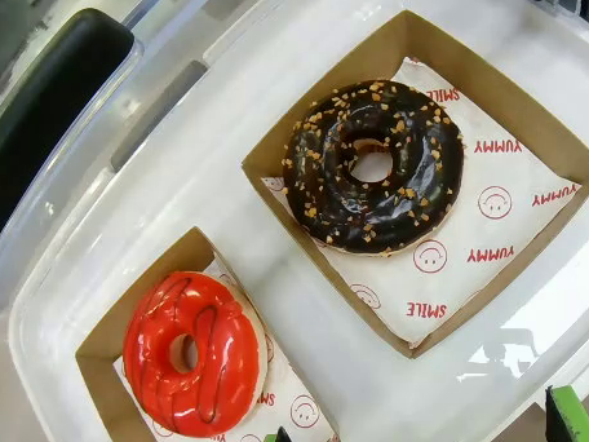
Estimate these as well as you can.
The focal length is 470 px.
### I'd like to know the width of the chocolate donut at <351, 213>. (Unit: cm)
Approx. 8.9 centimeters

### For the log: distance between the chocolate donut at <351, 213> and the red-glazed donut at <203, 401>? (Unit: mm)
Approx. 116 millimeters

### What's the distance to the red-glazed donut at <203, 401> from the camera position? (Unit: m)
Approx. 0.212 meters

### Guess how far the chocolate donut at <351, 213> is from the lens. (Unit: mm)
Approx. 223 millimeters

